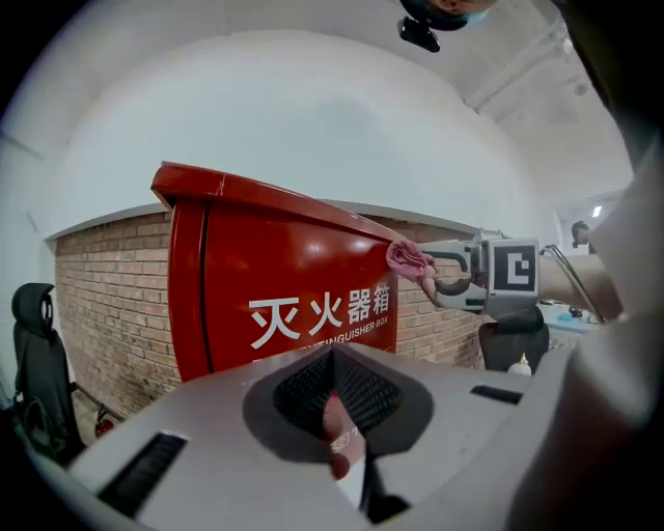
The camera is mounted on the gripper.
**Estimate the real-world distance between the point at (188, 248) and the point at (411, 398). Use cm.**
15.4

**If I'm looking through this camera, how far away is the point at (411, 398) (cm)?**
4.6

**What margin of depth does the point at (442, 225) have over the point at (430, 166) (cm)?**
9.4

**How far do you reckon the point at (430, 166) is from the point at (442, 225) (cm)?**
28.7

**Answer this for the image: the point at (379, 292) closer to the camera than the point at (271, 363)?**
nope

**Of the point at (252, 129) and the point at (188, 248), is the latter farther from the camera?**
nope

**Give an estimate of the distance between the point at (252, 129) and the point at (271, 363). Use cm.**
68.9

